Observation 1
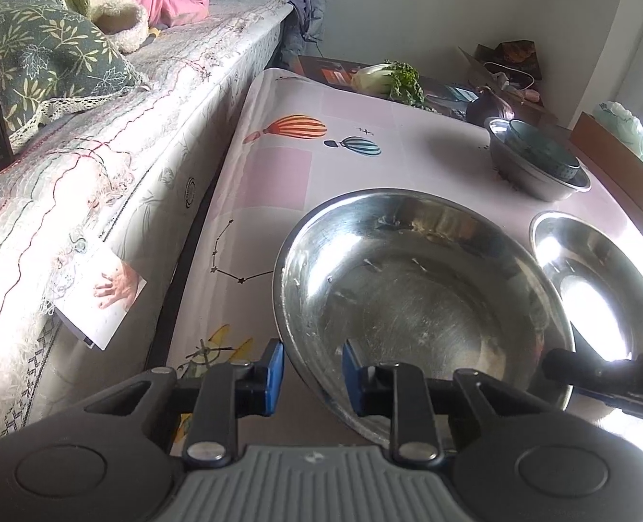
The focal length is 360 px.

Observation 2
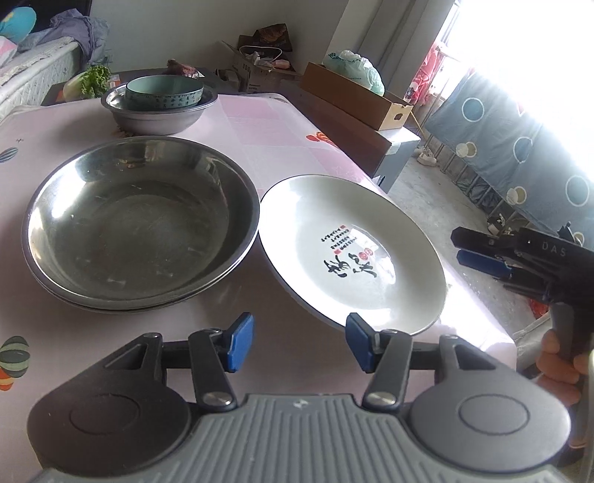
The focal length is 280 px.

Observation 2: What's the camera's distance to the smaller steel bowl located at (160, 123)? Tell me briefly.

Approximately 28.7 cm.

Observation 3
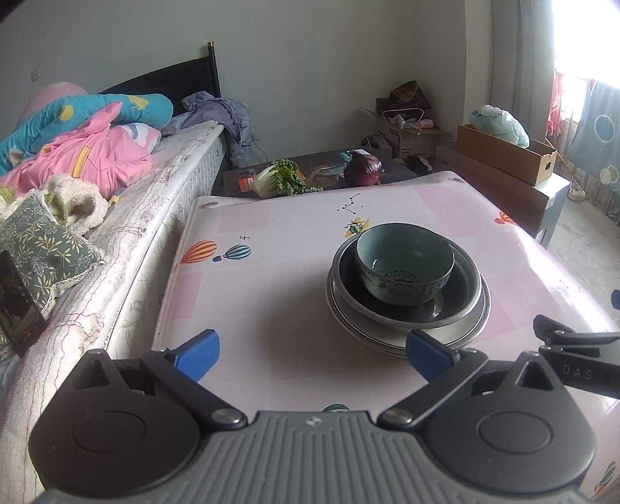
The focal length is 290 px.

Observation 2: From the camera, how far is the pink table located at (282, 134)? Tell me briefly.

41.1 cm from the camera.

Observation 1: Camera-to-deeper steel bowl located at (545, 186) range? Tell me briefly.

Looks like 37.1 cm.

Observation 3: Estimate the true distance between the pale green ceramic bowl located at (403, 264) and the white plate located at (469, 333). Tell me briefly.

Looks like 12.9 cm.

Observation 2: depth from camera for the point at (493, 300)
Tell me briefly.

Looks like 117.2 cm.

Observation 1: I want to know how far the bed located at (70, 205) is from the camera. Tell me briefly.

Close to 16.2 cm.

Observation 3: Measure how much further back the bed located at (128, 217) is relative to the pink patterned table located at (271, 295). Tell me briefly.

Just about 11.5 cm.

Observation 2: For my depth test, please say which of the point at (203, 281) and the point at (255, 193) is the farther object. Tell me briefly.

The point at (255, 193) is the farther one.

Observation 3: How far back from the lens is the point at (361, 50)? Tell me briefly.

Roughly 151.6 cm.

